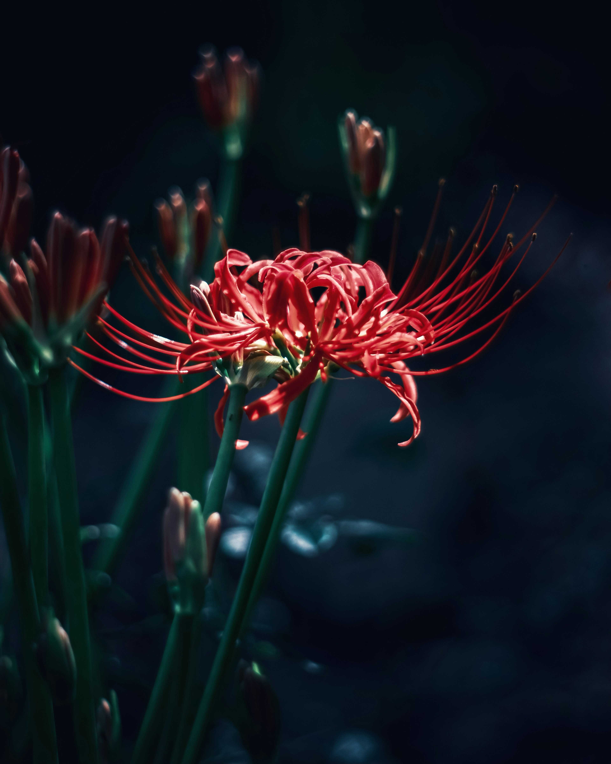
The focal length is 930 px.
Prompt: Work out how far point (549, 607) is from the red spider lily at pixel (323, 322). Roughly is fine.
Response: 34 cm

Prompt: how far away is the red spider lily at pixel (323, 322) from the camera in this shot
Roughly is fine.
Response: 34 cm

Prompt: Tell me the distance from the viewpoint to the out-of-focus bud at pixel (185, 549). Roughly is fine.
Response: 34 cm

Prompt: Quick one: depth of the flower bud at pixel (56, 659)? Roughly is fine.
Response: 33 cm

